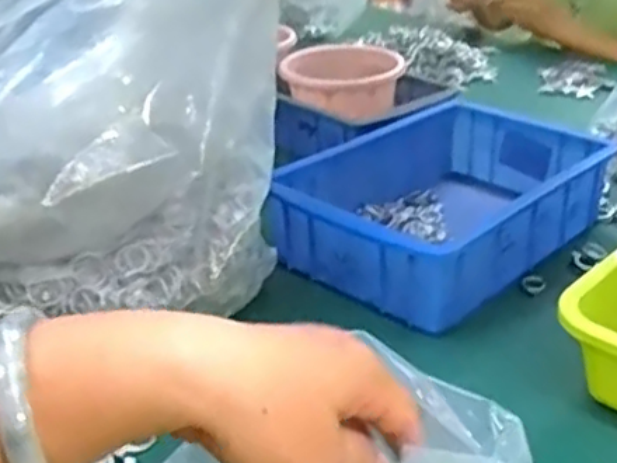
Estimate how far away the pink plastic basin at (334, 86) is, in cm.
97.6
